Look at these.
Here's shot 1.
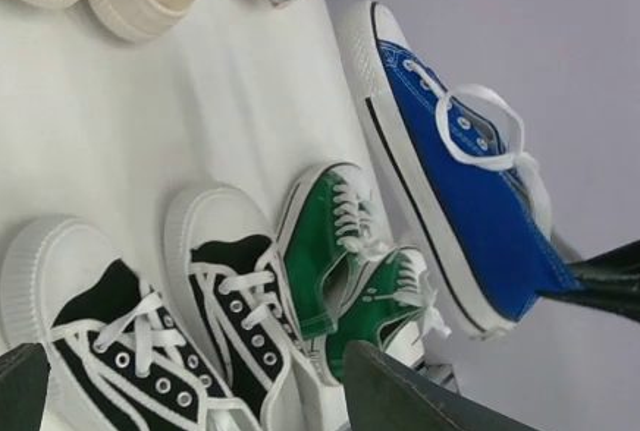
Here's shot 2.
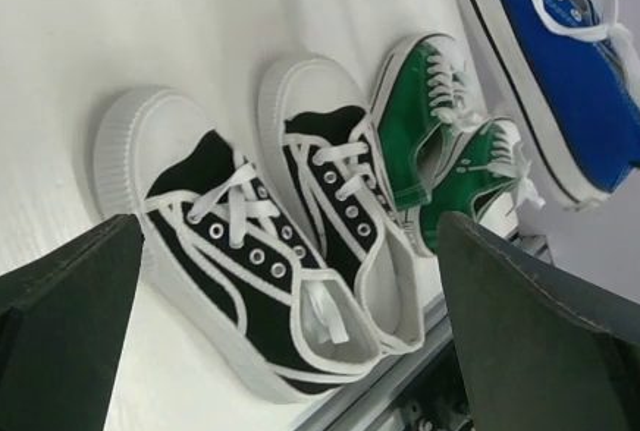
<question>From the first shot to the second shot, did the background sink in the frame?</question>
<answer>No.</answer>
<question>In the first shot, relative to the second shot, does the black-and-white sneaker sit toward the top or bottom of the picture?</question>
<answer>Bottom.</answer>
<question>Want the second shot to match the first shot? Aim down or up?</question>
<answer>Up.</answer>
